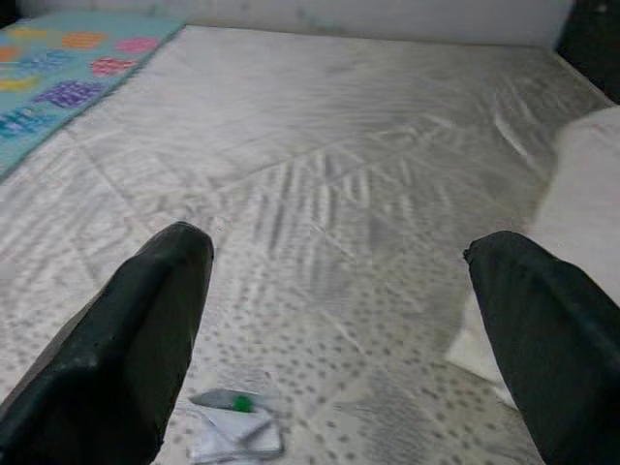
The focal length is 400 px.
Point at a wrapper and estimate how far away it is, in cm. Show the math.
Position in the image: (235, 428)
Opposite edges: (194, 426), (279, 426)
Span in pixels = 279 - 194 = 85 px
Physical span: about 8.5 cm
Distance = focal length * physical span / span in pixels = 400 * 8.5 / 85 = 40.0 cm
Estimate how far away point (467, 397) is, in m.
0.422
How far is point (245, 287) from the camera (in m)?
0.519
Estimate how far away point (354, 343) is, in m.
0.464
